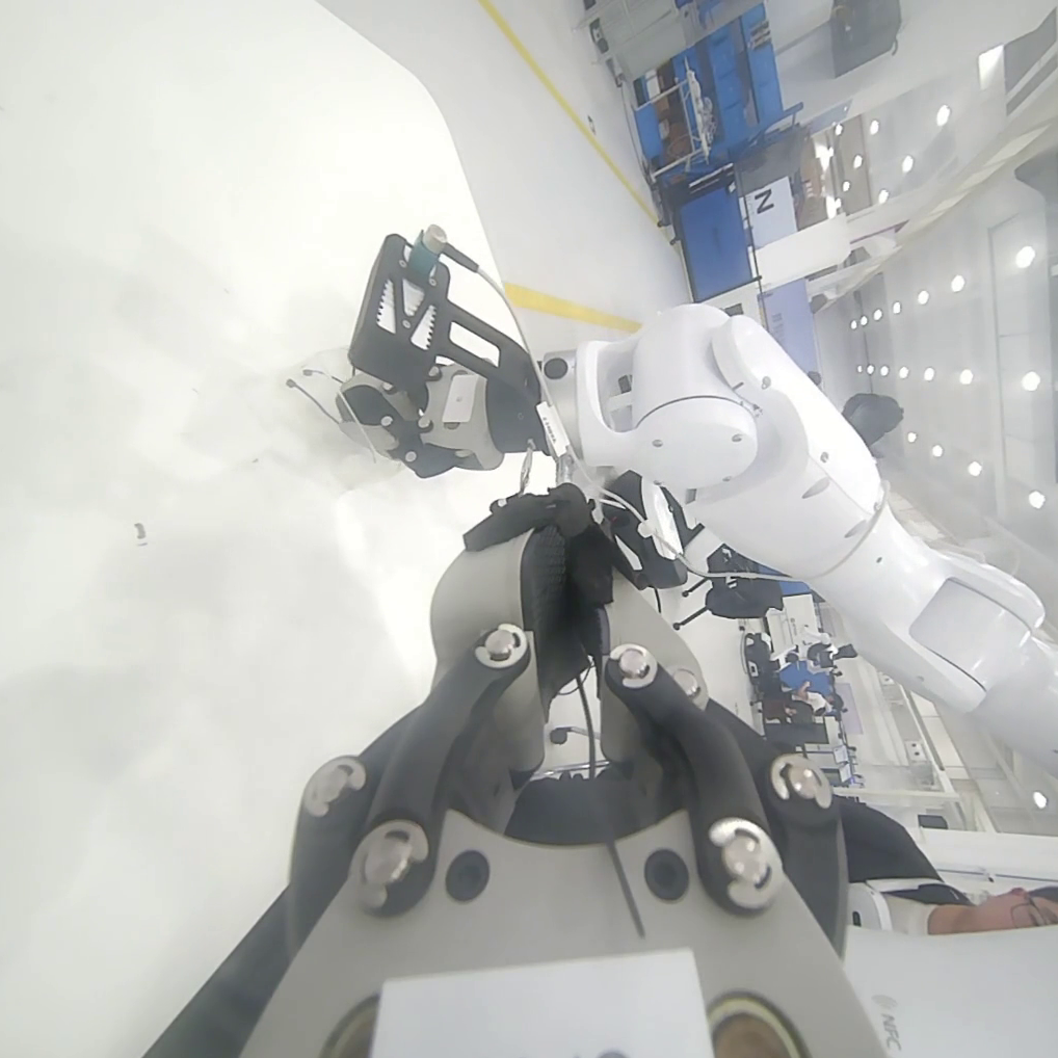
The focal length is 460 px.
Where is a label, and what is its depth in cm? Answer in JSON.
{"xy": [543, 1023], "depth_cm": 4.9}
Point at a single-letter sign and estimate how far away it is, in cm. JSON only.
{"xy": [764, 201], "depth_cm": 497.1}
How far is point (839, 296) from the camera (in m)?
6.09
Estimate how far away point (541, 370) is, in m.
0.29
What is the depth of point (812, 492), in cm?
29.7
